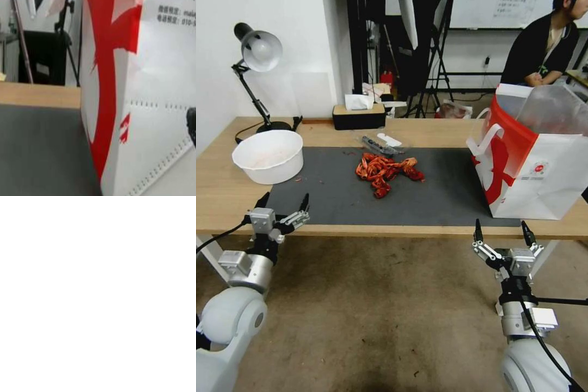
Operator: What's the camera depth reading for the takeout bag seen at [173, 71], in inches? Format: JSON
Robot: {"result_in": 8.8}
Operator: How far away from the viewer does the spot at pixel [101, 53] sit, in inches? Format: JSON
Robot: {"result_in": 11.1}
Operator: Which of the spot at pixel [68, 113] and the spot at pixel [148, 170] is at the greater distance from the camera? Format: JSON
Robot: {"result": "spot at pixel [68, 113]"}
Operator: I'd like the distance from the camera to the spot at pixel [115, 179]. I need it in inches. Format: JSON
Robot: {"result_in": 9.1}
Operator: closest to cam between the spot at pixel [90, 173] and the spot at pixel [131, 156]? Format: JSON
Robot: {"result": "spot at pixel [131, 156]"}
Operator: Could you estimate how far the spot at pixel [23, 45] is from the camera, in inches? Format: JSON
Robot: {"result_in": 100.1}
